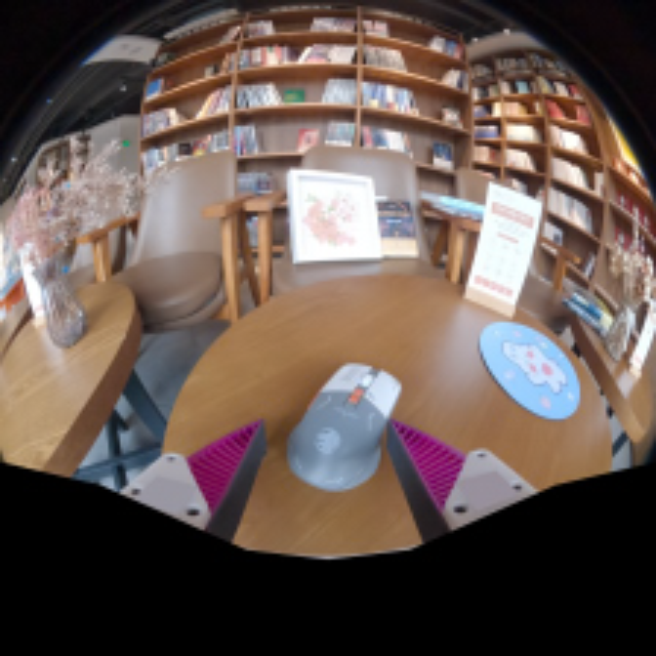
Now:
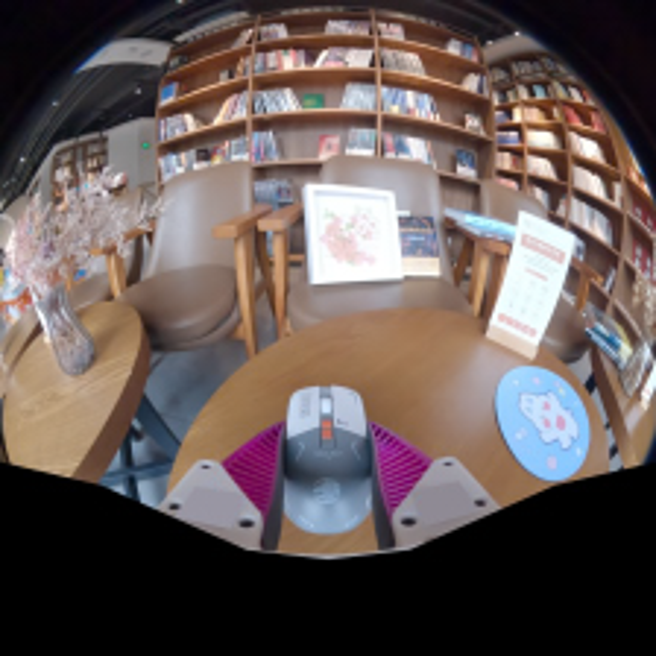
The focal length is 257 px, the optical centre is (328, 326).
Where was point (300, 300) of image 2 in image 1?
[284, 277]
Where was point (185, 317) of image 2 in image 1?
[173, 296]
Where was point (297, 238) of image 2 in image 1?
[276, 230]
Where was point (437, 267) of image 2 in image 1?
[414, 248]
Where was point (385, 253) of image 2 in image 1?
[364, 234]
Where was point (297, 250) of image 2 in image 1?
[276, 242]
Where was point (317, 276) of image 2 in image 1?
[300, 255]
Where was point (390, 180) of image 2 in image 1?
[369, 166]
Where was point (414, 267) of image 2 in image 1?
[392, 248]
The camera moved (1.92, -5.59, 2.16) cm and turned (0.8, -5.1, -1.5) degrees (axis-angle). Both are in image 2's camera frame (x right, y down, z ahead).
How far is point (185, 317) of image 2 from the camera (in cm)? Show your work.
Match in image 1: (173, 296)
Lens distortion: too large to triangulate
Estimated depth ≈ 58.0 cm
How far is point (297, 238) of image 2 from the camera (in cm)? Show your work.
Match in image 1: (276, 230)
Lens distortion: too large to triangulate
Estimated depth ≈ 192.9 cm
